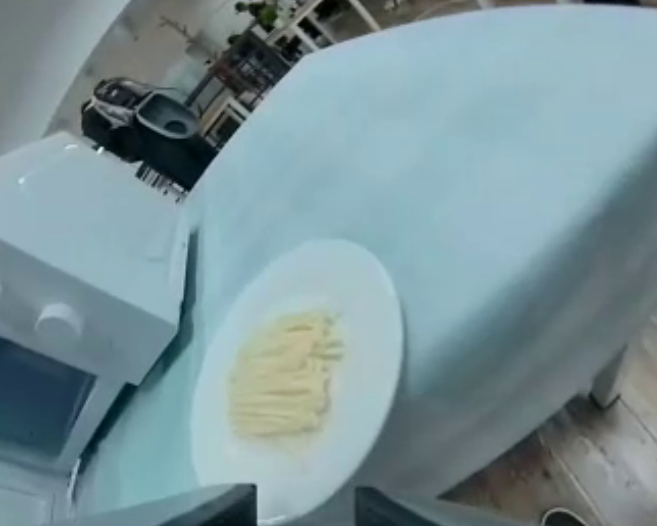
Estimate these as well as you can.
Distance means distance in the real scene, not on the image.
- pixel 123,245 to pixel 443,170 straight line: 28.4 centimeters
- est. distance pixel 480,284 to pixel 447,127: 11.0 centimeters
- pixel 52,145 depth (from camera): 30.2 centimeters
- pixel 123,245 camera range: 27.1 centimeters
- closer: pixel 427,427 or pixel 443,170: pixel 427,427
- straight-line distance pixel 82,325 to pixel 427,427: 26.3 centimeters
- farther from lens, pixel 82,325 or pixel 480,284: pixel 82,325
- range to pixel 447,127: 17.5 centimeters
